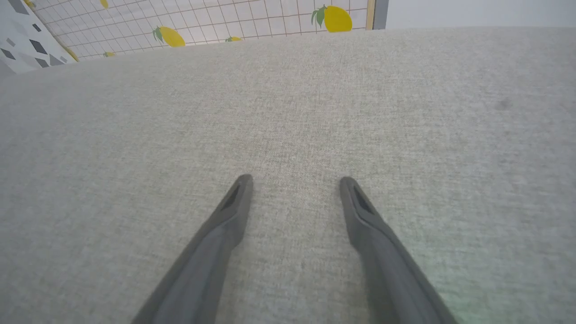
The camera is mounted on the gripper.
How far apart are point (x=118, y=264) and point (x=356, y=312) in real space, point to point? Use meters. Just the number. 0.092
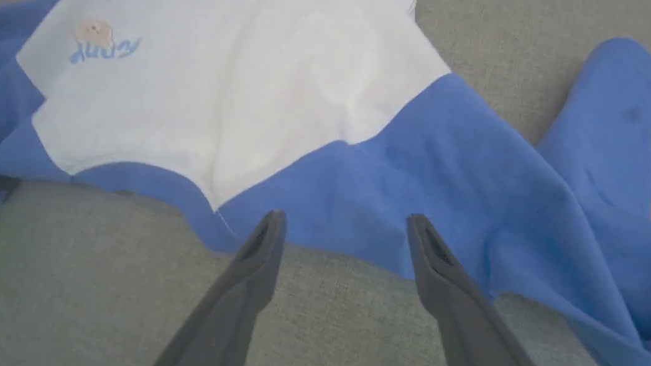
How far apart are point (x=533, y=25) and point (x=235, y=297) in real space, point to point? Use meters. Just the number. 0.263
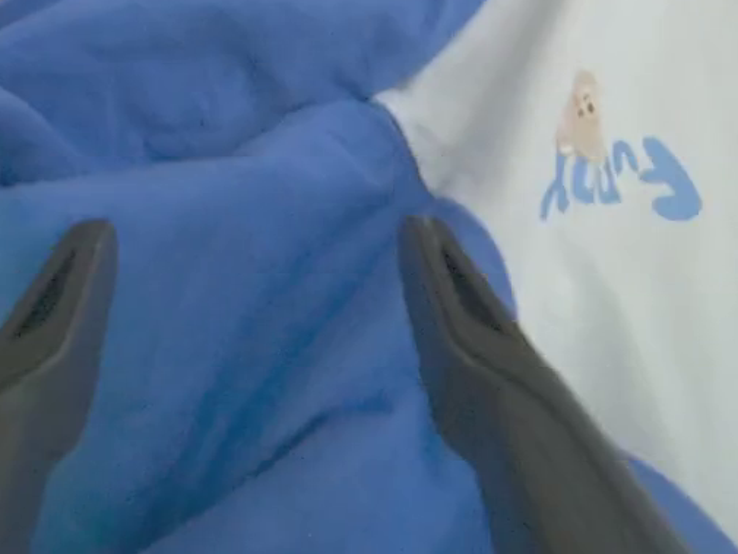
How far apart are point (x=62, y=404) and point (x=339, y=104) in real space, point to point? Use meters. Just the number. 0.093
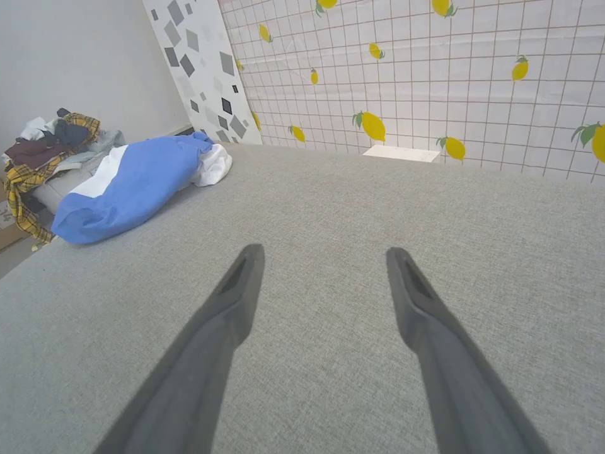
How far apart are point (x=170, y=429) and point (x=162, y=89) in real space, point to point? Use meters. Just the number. 2.237
